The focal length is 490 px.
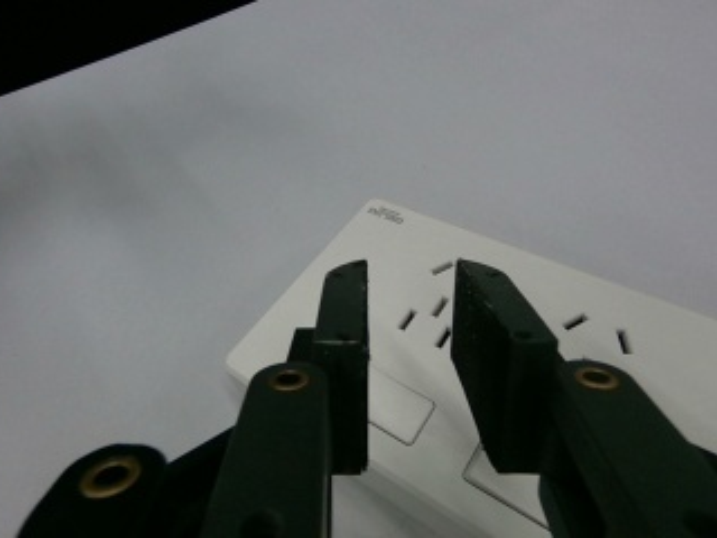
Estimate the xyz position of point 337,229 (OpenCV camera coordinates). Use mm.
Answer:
(-9, -17, 214)

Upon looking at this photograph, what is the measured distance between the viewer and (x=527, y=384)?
7.4 cm

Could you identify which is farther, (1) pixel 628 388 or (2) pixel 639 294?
(2) pixel 639 294

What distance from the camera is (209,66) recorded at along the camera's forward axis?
0.34 m

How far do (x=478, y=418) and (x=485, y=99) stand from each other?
0.22 meters

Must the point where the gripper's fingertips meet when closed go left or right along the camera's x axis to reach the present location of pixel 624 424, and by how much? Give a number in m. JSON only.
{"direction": "right", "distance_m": 0.022}

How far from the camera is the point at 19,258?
0.23 meters

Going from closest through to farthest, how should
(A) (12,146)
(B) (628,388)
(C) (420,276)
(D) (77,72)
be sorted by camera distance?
(B) (628,388), (C) (420,276), (A) (12,146), (D) (77,72)

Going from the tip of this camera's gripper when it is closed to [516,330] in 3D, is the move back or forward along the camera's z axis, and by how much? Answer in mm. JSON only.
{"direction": "back", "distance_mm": 37}

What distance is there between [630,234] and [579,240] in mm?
20

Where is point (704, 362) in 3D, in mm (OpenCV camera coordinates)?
(92, 25, 127)

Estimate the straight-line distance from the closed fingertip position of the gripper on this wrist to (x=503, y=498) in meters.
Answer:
0.05

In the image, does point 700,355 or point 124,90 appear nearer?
point 700,355

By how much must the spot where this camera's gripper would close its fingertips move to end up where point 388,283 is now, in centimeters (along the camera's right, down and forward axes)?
(-0.1, -0.2, 4.8)

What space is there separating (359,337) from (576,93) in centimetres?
23.9

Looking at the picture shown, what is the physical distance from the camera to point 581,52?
11.08 inches

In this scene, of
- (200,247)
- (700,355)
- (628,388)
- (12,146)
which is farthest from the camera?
(12,146)

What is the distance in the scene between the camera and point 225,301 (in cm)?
19.6

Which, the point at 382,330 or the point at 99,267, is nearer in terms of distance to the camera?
the point at 382,330

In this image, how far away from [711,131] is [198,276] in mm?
242

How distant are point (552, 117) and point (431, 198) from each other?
3.30 inches

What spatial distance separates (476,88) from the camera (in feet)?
0.89

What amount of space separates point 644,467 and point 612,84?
0.850 ft

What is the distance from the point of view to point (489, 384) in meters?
0.08

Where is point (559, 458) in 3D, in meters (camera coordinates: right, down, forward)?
(0.029, 0.027, 0.070)

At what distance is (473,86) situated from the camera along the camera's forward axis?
0.27 m

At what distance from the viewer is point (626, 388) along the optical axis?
6.6 centimetres
